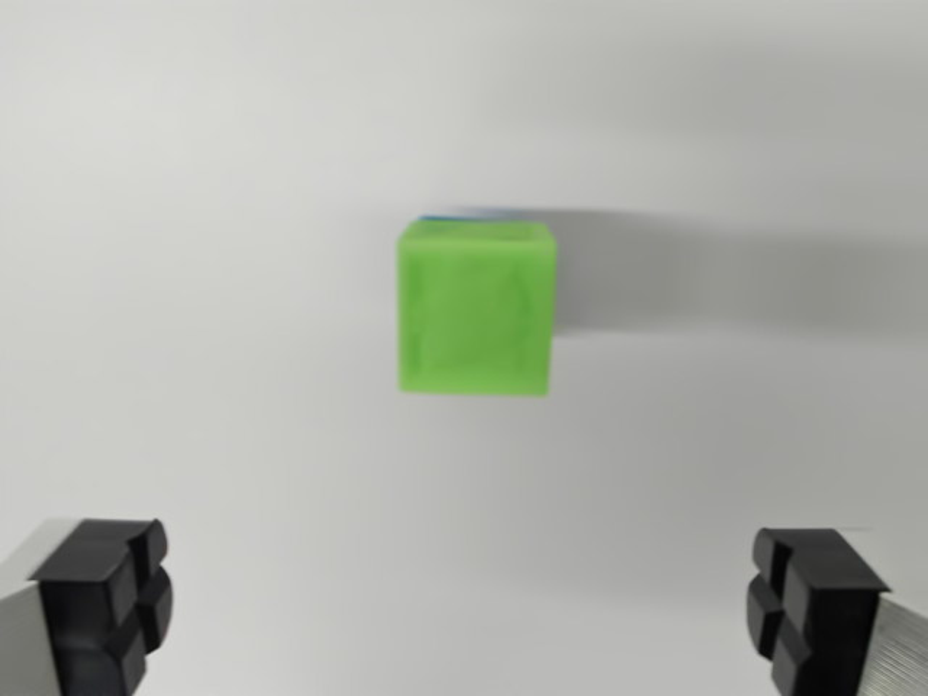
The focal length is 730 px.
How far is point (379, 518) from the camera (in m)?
0.385
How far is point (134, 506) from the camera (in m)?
0.384
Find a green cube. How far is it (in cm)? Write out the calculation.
Position in the image: (474, 276)
Edges: (399, 306), (553, 306)
Span in pixels = 553 − 399 = 154 px
Actual span ≈ 5.2 cm
Distance from the camera = focal length × actual span / span in pixels = 730 × 5.2 / 154 = 24.6 cm
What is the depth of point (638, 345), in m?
0.360
